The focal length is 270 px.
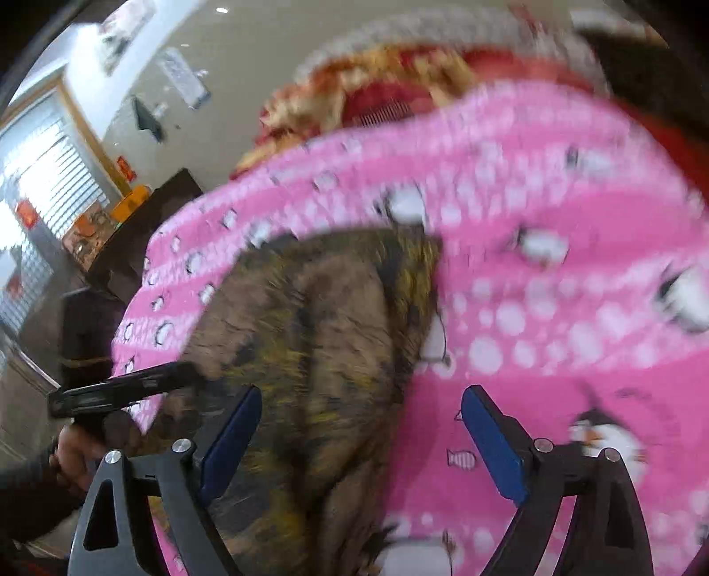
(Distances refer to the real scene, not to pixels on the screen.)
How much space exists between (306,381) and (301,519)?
76 millimetres

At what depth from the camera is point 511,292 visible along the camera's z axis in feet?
0.478

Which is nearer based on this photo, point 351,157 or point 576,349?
point 576,349

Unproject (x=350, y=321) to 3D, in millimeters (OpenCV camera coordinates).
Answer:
(-3, 6, 164)

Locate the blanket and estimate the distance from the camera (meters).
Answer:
[553, 310], 0.124 meters

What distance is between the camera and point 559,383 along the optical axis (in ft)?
0.337

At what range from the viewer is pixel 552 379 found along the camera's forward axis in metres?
0.106

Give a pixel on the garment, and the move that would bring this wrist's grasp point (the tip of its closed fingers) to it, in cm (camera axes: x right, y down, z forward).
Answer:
[319,336], offset (-2.3, -2.2, 3.8)

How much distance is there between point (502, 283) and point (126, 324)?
670mm

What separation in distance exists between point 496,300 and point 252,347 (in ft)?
0.544

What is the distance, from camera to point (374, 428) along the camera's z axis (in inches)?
4.78

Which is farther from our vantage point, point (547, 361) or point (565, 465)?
point (547, 361)

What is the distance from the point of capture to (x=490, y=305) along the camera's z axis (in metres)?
0.149

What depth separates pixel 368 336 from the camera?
15.3 cm

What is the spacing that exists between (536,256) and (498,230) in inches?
1.53

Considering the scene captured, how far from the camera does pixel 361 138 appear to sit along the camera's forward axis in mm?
384

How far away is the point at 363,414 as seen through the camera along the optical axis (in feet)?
0.407

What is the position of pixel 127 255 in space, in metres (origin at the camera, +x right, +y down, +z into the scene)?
(-1.379, -0.343, 1.199)

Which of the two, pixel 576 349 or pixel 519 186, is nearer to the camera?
pixel 576 349
